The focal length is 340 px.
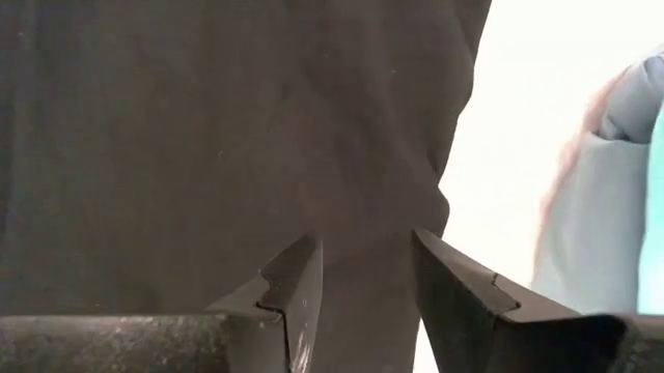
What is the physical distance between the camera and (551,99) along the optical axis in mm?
183

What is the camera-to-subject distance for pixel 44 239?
15.6 centimetres

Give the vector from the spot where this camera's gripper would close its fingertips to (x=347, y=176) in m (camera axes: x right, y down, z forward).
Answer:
(-0.003, -0.024, 0.060)

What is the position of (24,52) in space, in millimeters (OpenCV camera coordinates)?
(-130, -57, 141)

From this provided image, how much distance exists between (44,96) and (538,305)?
7.62 inches

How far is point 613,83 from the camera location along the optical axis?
0.186 m

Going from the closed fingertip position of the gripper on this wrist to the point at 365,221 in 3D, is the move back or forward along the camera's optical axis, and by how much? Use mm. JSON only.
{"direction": "forward", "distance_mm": 67}

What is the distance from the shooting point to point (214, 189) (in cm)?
16.4

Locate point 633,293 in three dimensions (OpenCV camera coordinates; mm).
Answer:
(146, 51, 161)

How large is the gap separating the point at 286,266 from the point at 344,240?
0.102m

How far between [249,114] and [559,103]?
0.548ft

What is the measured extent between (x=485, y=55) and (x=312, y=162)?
10.6 cm

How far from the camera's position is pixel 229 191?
16.4 cm

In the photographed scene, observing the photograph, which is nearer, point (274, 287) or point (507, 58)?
point (274, 287)

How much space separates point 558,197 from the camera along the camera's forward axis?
193 millimetres

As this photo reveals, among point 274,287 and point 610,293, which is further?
point 610,293

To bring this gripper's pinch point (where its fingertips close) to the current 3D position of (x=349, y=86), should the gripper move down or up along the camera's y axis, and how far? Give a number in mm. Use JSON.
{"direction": "up", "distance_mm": 67}

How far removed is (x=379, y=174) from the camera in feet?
0.560

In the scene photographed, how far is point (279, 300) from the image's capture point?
62mm

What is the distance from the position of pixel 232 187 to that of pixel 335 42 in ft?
0.276

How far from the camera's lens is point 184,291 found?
17.0 centimetres

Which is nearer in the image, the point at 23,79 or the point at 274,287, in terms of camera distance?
the point at 274,287

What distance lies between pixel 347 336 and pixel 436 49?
160 millimetres

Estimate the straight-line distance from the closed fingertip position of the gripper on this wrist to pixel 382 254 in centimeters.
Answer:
7.7

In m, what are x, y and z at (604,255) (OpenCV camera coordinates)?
(0.140, 0.035, 0.172)
